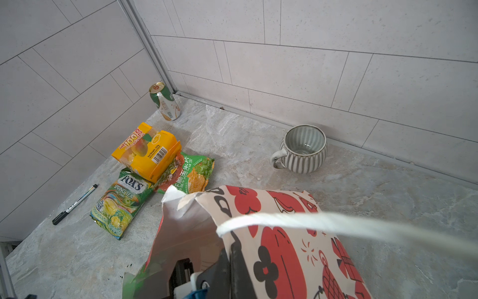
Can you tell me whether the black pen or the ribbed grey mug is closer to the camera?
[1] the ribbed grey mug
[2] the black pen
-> 1
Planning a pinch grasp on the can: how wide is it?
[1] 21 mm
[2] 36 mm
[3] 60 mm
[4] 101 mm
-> 3
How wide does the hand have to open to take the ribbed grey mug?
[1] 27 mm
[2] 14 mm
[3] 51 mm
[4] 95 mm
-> 4
